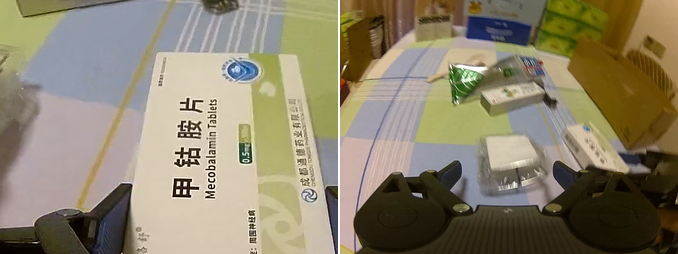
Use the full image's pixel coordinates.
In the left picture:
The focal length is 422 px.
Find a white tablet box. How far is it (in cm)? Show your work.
Position in the image: (231, 171)
Edges: (134, 173), (322, 176)
Apparent span = √((322 − 134)² + (176 − 173)²) = 188 px
Real span ≈ 6.1 cm
Distance from the camera = focal length × real span / apparent span = 422 × 6.1 / 188 = 13.7 cm
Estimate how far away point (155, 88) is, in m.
0.160
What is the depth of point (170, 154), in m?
0.139
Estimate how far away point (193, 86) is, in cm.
16.1
